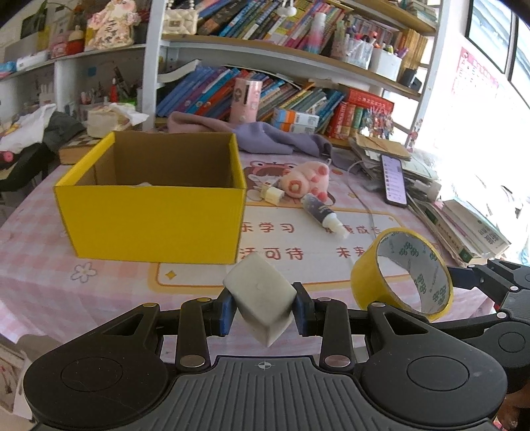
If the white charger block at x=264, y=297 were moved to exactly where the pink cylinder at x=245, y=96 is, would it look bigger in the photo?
No
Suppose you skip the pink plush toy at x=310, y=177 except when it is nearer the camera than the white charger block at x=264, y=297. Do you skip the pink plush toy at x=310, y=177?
Yes
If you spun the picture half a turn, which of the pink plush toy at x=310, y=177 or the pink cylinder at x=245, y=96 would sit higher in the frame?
The pink plush toy
